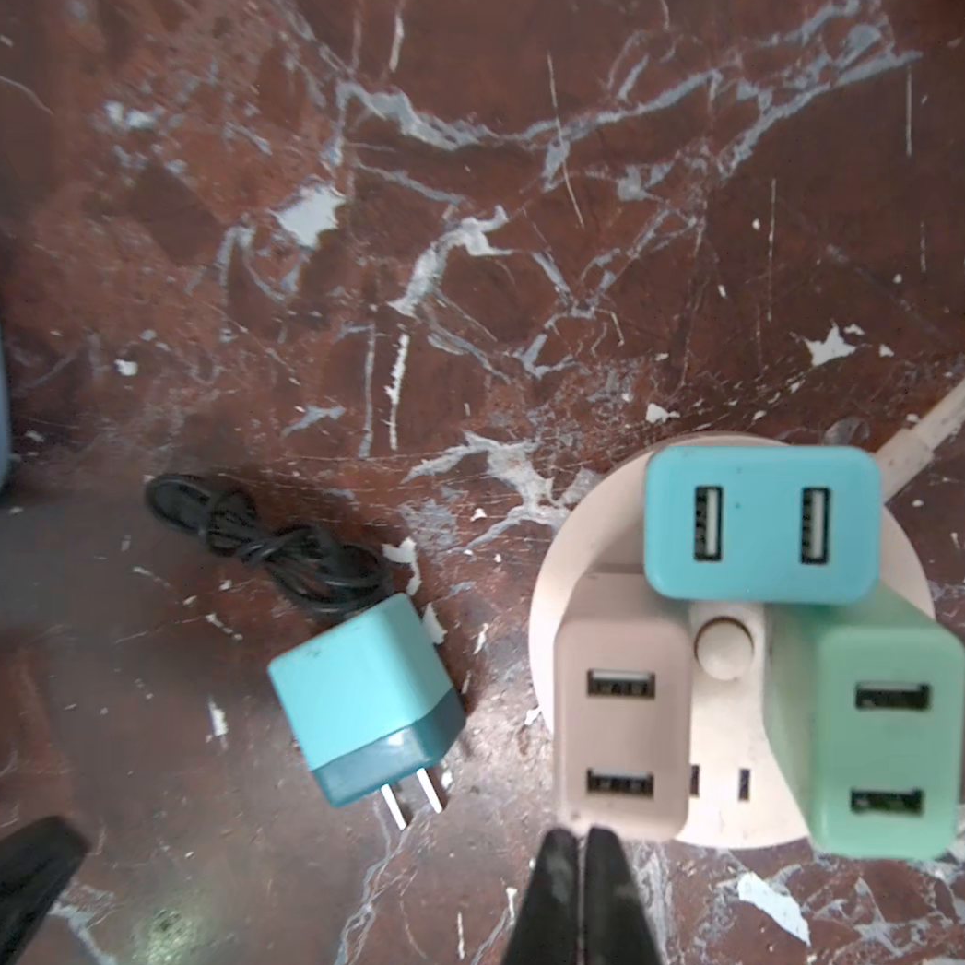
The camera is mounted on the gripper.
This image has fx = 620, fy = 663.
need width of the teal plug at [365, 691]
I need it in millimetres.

Around 45mm across.

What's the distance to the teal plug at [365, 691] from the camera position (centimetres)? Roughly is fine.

Roughly 17cm.

